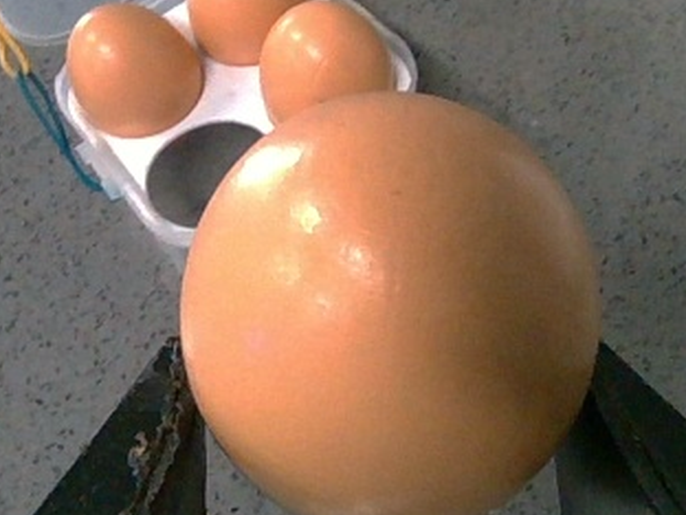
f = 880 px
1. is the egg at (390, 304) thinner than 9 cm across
Yes
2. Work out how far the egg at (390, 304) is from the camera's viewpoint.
The distance between the camera and the egg at (390, 304) comes out to 7.1 cm.
